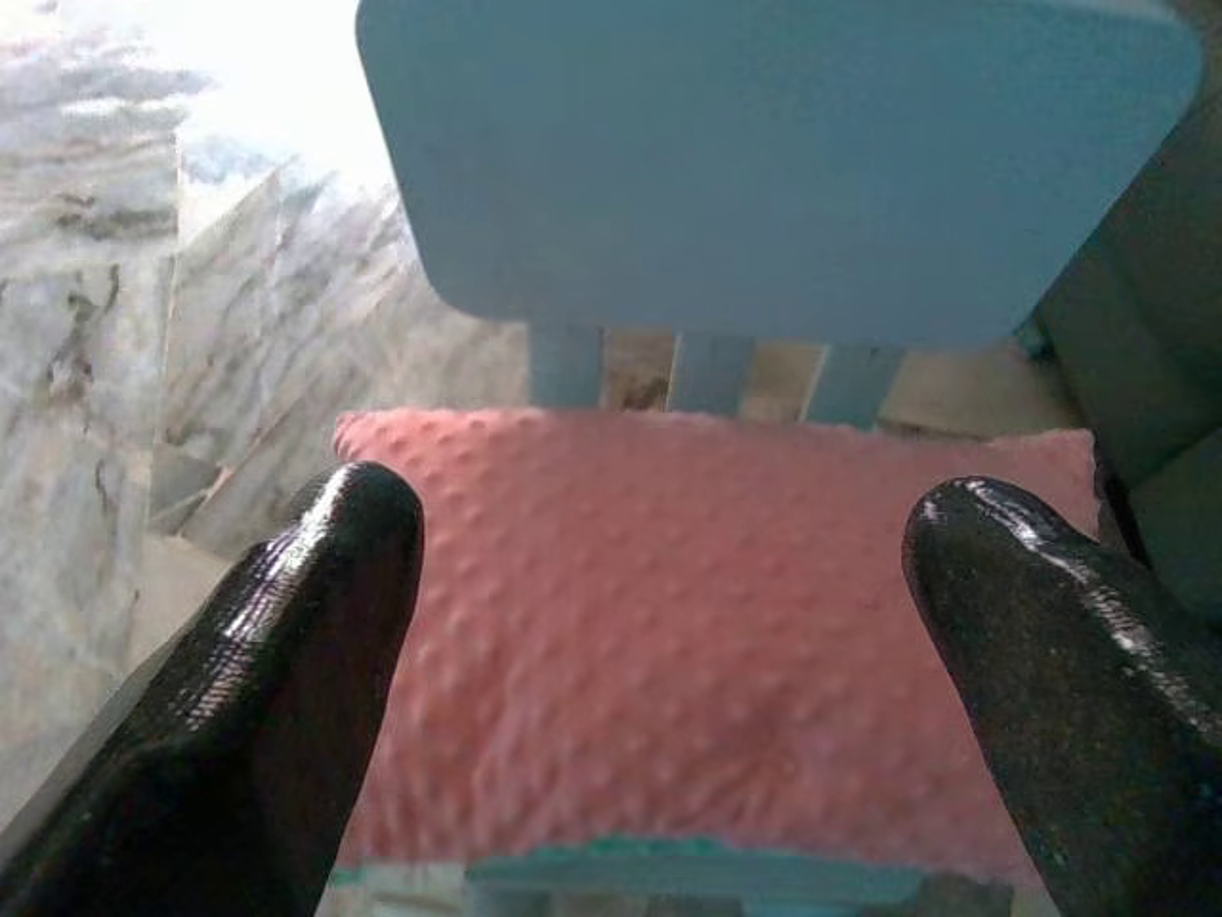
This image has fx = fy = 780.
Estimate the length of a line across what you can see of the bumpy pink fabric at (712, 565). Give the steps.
Physical size ≈ 20.2 cm
Endpoints: (705, 834), (717, 420)
Apparent size = √((717 − 705)² + (834 − 420)²) = 414 px
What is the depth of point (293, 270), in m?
1.08
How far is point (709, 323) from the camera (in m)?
0.42
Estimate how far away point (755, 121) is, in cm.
32.8
